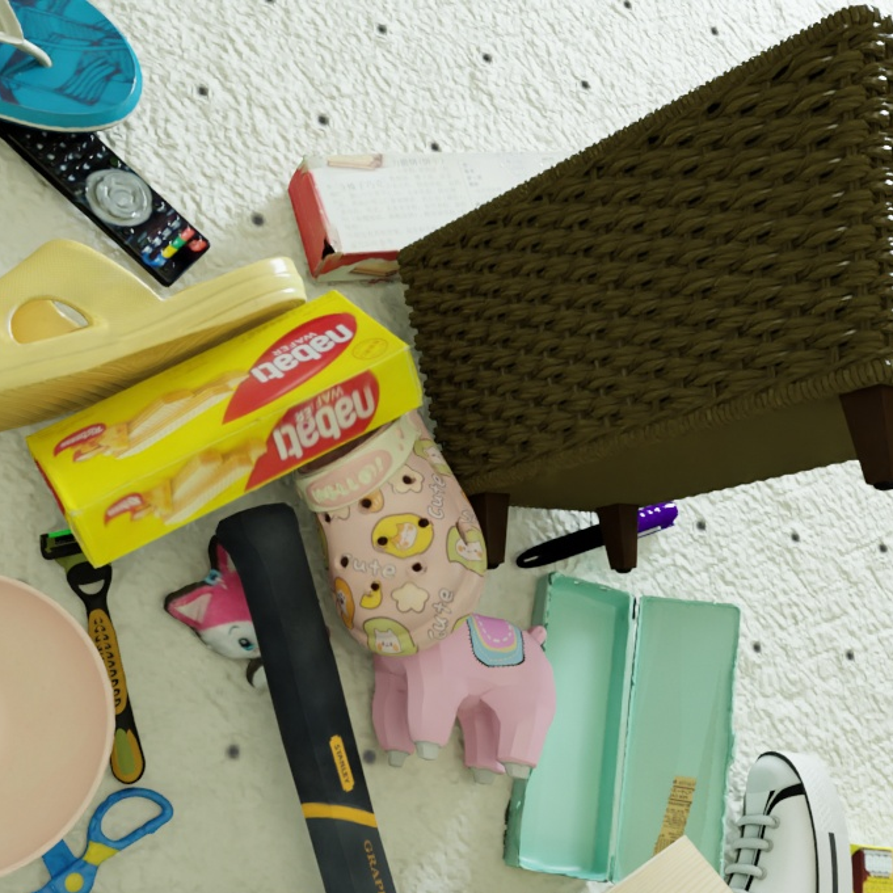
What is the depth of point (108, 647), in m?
0.649
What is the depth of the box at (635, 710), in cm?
75.6
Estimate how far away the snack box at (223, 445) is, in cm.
65.8
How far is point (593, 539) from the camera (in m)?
0.797
